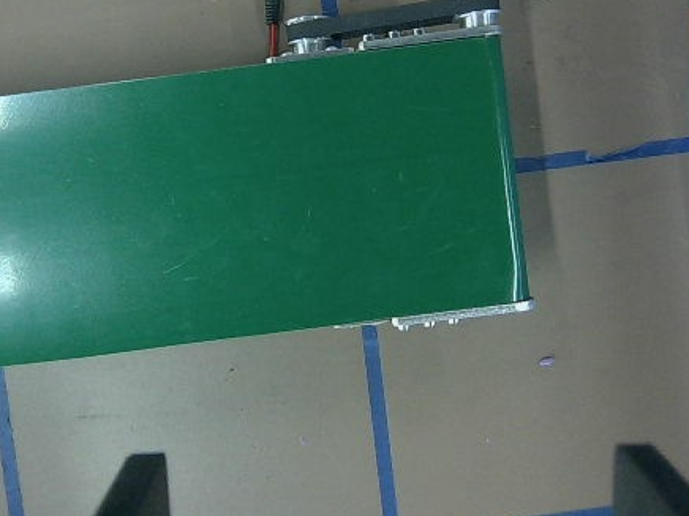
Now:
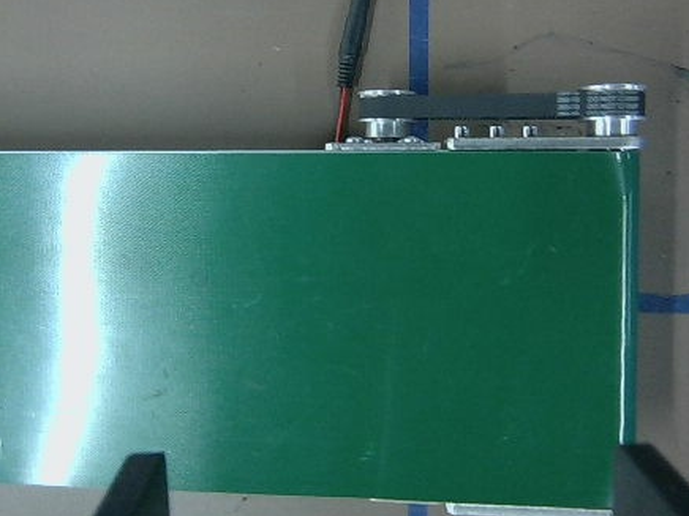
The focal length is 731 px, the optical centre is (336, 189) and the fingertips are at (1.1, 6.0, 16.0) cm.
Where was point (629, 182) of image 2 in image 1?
[495, 59]
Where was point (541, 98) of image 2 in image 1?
[424, 6]
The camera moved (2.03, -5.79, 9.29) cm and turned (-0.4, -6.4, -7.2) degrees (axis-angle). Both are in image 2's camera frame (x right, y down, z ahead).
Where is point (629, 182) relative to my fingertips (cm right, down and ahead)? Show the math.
Match in image 1: (495, 59)
Lens distortion: small
Corrected for the turn = (495, 59) rotated by (0.4, 6.4, 7.2) degrees = (599, 76)
Parallax in y = 76 − 182 = -106 px
Pixels from centre = 76 − 189 = -113 px
Depth = (focal length × move down − pixels from centre × move ahead) / parallax = (731 × (-5.79) − (-113) × 9.29) / (-106) = (-4232.49 − (-1049.77)) / (-106) = -3182.72 / (-106) = 30.0 cm
Right of the camera = (x − centre x) × depth / focal length = (629 − 336) × 30.0 / 731 = 12.0 cm
Down from the camera = (y − centre y) × depth / focal length = (182 − 189) × 30.0 / 731 = -0.3 cm
Offset = (right, down, depth) − fingertips = (12.0, -0.3, 30.0) − (1.1, 6.0, 16.0) = (10.9, -6.3, 14.0) cm
Between the fingers? no
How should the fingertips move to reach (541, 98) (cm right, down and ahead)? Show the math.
Match in image 1: (424, 6)
Lens distortion: small
Corrected for the turn = (424, 6) rotated by (0.4, 6.4, 7.2) degrees = (532, 14)
Parallax in y = 14 − 98 = -84 px
Pixels from centre = 14 − 189 = -175 px
Depth = (focal length × move down − pixels from centre × move ahead) / parallax = (731 × (-5.79) − (-175) × 9.29) / (-84) = (-4232.49 − (-1625.75)) / (-84) = -2606.74 / (-84) = 31.0 cm
Right of the camera = (x − centre x) × depth / focal length = (541 − 336) × 31.0 / 731 = 8.7 cm
Down from the camera = (y − centre y) × depth / focal length = (98 − 189) × 31.0 / 731 = -3.9 cm
Offset = (right, down, depth) − fingertips = (8.7, -3.9, 31.0) − (1.1, 6.0, 16.0) = (7.6, -9.9, 15.0) cm
Between the fingers? no
